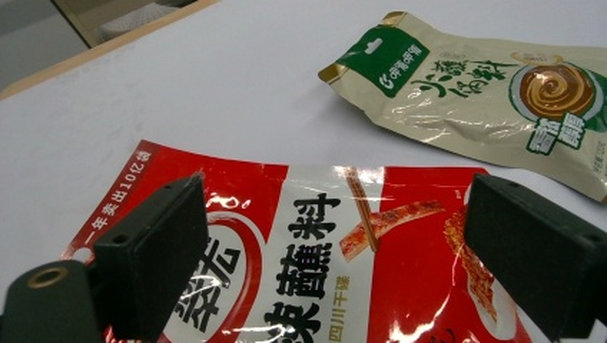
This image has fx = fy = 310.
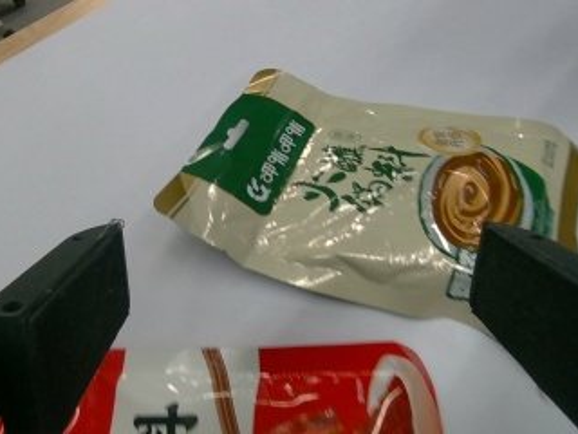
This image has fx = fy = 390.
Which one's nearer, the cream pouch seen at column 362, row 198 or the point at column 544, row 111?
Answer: cream pouch seen at column 362, row 198
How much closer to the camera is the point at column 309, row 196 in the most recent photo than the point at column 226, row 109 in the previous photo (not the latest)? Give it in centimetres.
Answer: 5.4
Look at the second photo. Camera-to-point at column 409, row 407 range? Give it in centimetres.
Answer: 13.4
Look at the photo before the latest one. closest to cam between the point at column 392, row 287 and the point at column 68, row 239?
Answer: point at column 392, row 287
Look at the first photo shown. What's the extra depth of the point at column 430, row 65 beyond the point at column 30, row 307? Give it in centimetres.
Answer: 18.0
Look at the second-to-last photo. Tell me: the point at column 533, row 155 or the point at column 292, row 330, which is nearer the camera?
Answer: point at column 292, row 330
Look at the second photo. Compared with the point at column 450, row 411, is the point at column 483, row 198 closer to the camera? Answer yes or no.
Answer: no
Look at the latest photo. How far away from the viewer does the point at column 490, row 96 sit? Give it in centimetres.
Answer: 23.3
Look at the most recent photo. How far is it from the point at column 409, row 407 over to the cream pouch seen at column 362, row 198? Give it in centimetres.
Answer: 9.1
